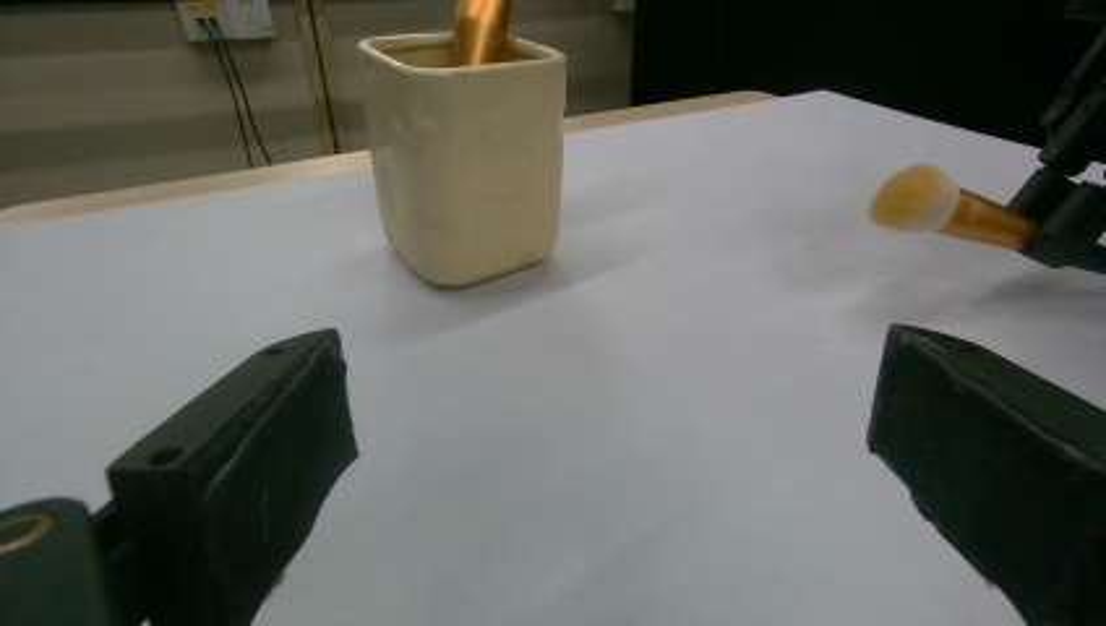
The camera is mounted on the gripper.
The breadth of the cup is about 9.4 cm.
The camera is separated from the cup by 24.9 cm.
